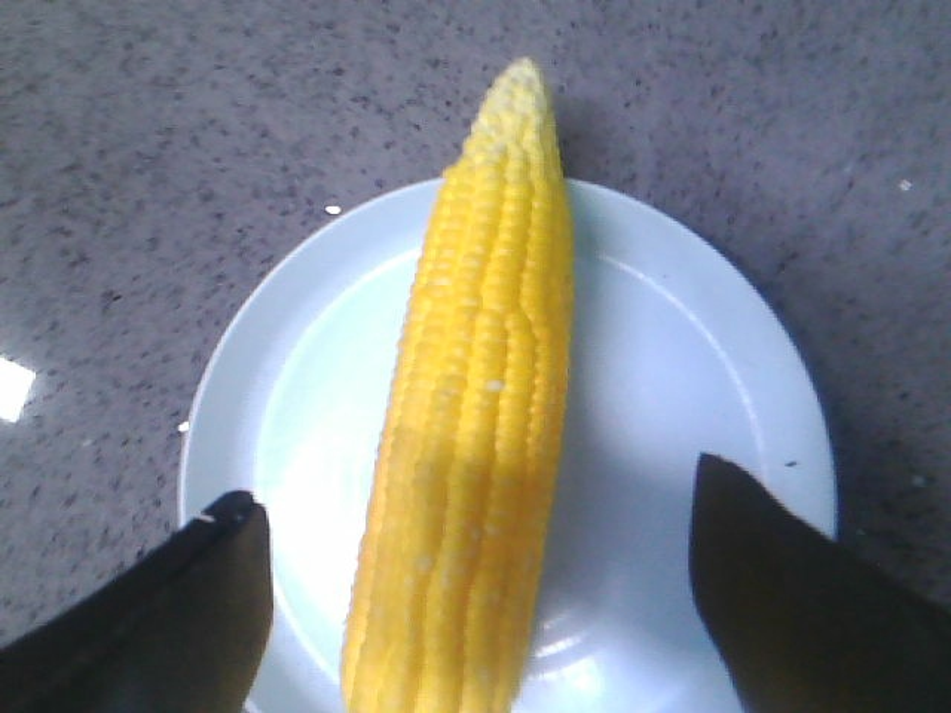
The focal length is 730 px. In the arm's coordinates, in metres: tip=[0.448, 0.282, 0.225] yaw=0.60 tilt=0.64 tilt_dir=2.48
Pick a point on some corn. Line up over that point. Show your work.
Corn: pixel (476, 447)
Spot straight below the gripper: (551, 532)
Offset right in the image: about -0.015 m
Offset up in the image: about 0.021 m
Image right, in the arm's axes = (cos(yaw), sin(yaw)) = (cos(0.60), sin(0.60)) = (0.825, 0.565)
Image up, in the arm's axes = (-sin(yaw), cos(yaw)) = (-0.565, 0.825)
Move = offset right * image right + offset up * image up = -0.015 * (0.825, 0.565) + 0.021 * (-0.565, 0.825) = (-0.024, 0.009) m
New position = tip + move = (0.448, 0.282) + (-0.024, 0.009) = (0.424, 0.291) m
Distance to move = sqrt((-0.024)^2 + 0.009^2) = 0.026 m
Lined up already (within 0.02 m)? 0.026 >= 0.02, so no
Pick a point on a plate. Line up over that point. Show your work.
Plate: pixel (669, 386)
Spot straight below the gripper: (551, 532)
Offset right in the image: about 0.033 m
Offset up in the image: about 0.041 m
Image right, in the arm's axes = (cos(yaw), sin(yaw)) = (cos(0.60), sin(0.60)) = (0.825, 0.565)
Image up, in the arm's axes = (-sin(yaw), cos(yaw)) = (-0.565, 0.825)
Move = offset right * image right + offset up * image up = 0.033 * (0.825, 0.565) + 0.041 * (-0.565, 0.825) = (0.004, 0.052) m
New position = tip + move = (0.448, 0.282) + (0.004, 0.052) = (0.452, 0.334) m
Distance to move = sqrt(0.004^2 + 0.052^2) = 0.052 m
Lined up already (within 0.02 m)? 0.052 >= 0.02, so no
